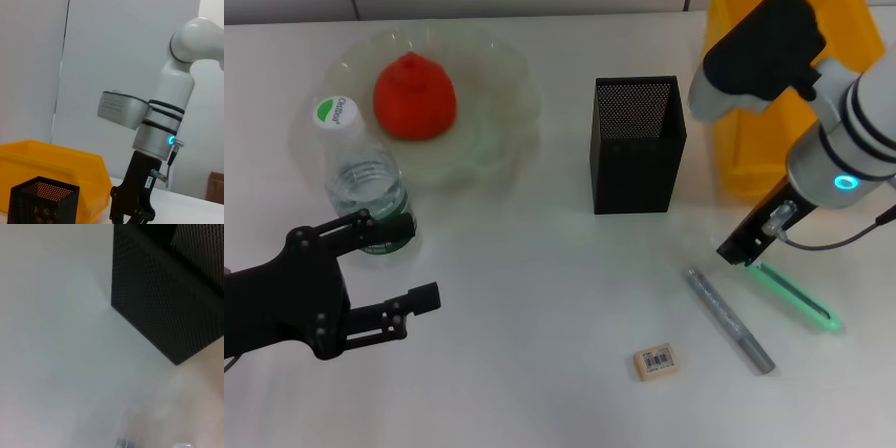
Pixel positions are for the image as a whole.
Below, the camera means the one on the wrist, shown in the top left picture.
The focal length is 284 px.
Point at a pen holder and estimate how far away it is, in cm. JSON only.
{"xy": [44, 202], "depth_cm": 35.4}
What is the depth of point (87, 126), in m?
0.943
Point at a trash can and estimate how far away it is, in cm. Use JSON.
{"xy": [48, 170], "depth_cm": 48.8}
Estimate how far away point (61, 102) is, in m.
0.964
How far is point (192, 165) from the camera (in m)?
2.856
